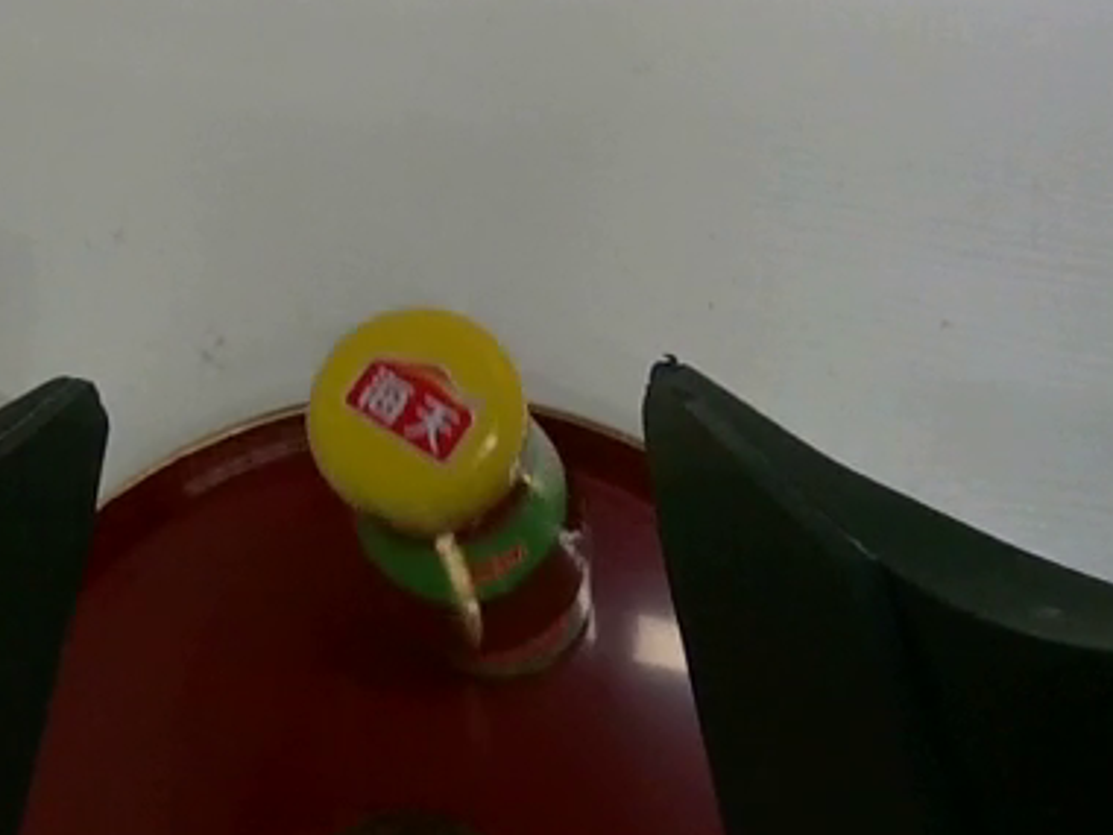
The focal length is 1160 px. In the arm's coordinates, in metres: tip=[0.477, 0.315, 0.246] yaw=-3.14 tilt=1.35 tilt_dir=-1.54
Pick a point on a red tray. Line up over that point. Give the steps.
Red tray: at (259, 766)
Going straight down, the gripper lands at: (400, 452)
Offset right in the image: about -0.075 m
Offset up in the image: about -0.030 m
Image right, in the arm's axes = (cos(yaw), sin(yaw)) = (cos(-3.14), sin(-3.14)) = (-1.000, -0.002)
Image up, in the arm's axes = (-sin(yaw), cos(yaw)) = (0.002, -1.000)
Move = offset right * image right + offset up * image up = -0.075 * (-1.000, -0.002) + (-0.030) * (0.002, -1.000) = (0.075, 0.030) m
Goal = tip + move = (0.477, 0.315) + (0.075, 0.030) = (0.552, 0.345) m
Distance to move = sqrt(0.075^2 + 0.030^2) = 0.081 m
Already lined up (within 0.02 m)? 0.081 >= 0.02, so no
